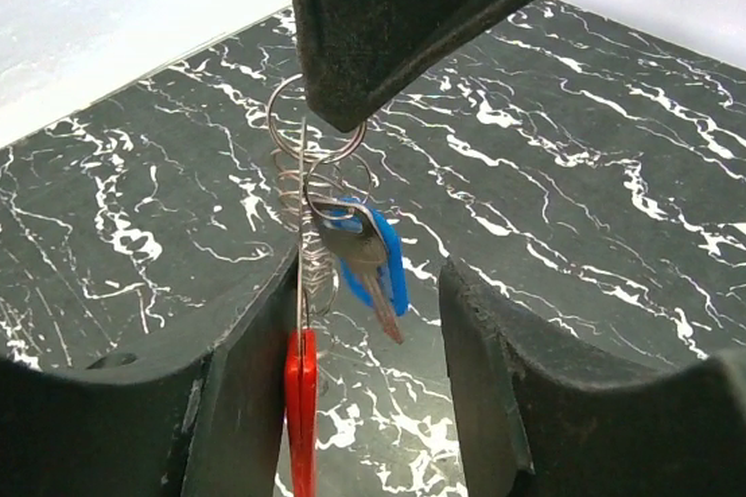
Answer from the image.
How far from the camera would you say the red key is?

approx. 11.9cm

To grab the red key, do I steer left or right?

left

